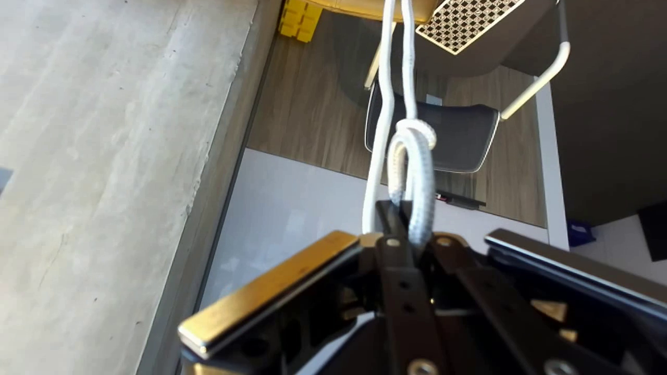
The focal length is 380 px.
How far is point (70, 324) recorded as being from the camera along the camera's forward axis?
1.859 ft

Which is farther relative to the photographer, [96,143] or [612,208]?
[612,208]

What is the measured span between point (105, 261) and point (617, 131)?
2.651 metres

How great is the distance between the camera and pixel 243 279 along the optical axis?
1.282 meters

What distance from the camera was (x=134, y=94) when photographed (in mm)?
725

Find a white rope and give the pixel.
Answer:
(385, 94)

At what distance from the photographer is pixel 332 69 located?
1658 mm

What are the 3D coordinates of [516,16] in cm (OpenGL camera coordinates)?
(58.9, 54.5, -122.2)

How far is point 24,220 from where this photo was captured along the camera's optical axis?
23.51 inches

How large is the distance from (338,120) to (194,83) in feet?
2.822

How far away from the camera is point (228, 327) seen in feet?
0.292

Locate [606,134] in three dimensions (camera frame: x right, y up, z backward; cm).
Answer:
(163.4, 31.4, -228.1)

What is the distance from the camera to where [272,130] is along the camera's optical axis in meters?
1.500

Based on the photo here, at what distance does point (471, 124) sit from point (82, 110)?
1155 millimetres

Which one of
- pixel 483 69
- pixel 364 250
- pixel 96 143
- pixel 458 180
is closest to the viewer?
pixel 364 250

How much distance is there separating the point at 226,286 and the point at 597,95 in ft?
6.894

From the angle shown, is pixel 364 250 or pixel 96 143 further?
pixel 96 143

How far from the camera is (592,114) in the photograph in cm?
217.4
